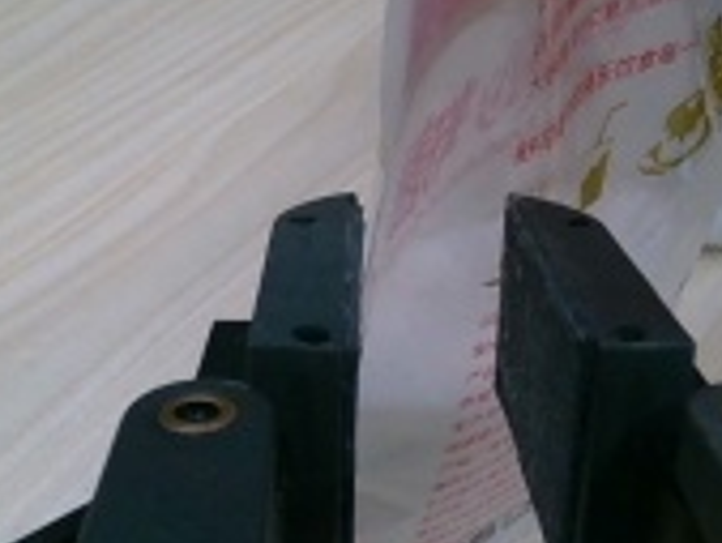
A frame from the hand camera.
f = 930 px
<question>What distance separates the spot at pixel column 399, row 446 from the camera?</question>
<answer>Close to 14.6 centimetres.</answer>
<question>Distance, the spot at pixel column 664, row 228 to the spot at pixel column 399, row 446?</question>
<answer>About 6.4 centimetres, straight-line.</answer>
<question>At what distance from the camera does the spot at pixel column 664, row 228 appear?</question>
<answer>I'd estimate 16.7 centimetres.</answer>
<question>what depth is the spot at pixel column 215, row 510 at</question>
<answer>Close to 6.4 centimetres.</answer>
